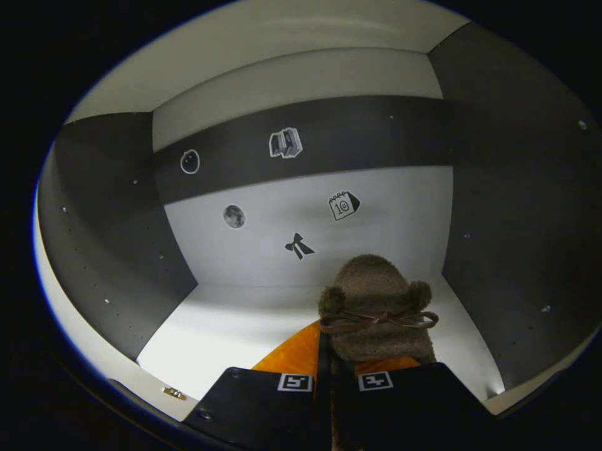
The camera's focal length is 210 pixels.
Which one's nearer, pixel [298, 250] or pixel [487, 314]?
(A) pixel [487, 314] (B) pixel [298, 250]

(A)

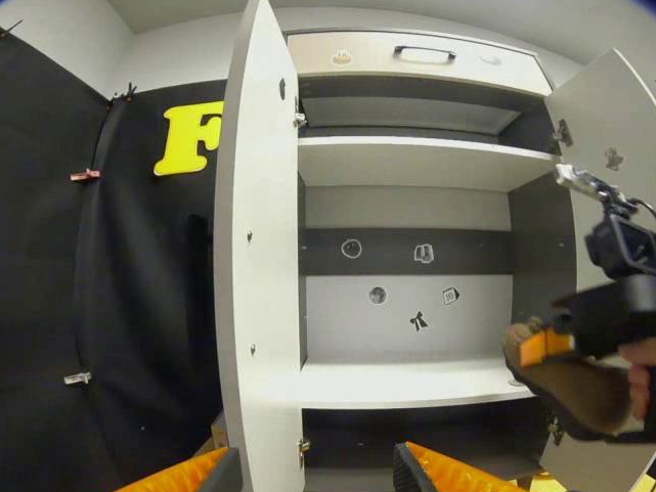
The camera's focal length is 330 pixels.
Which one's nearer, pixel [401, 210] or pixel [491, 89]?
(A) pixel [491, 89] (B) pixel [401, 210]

(A)

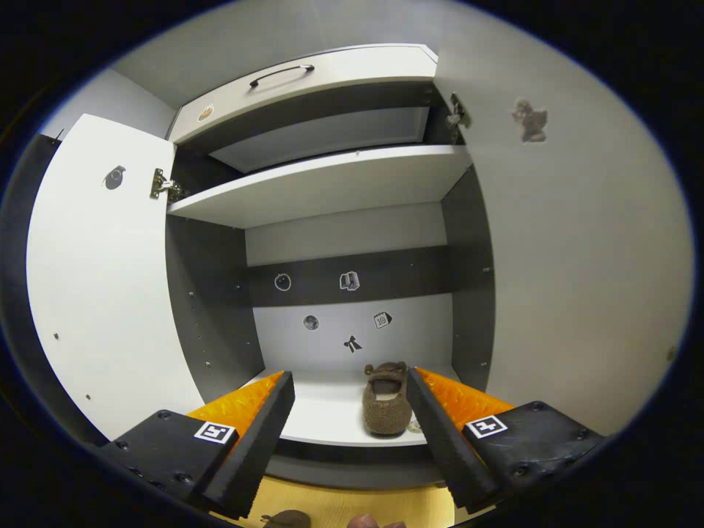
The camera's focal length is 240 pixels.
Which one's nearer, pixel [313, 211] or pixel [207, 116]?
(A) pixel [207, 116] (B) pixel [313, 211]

(A)

